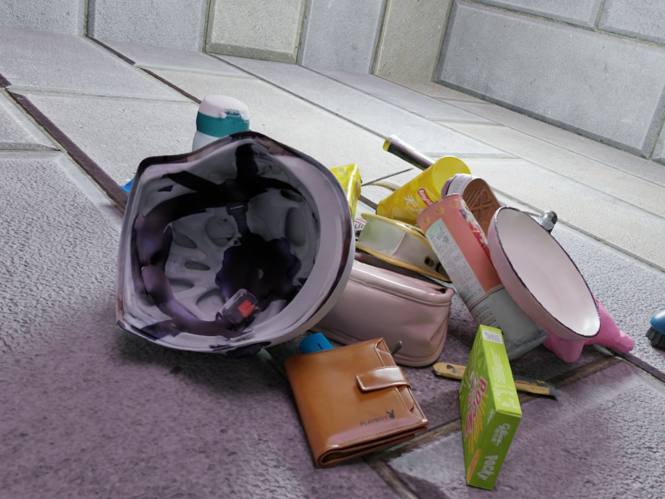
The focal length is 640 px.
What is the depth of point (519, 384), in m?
0.728
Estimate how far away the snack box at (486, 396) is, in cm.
62.5
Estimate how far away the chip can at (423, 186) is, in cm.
103.9
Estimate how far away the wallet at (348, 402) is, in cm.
60.9
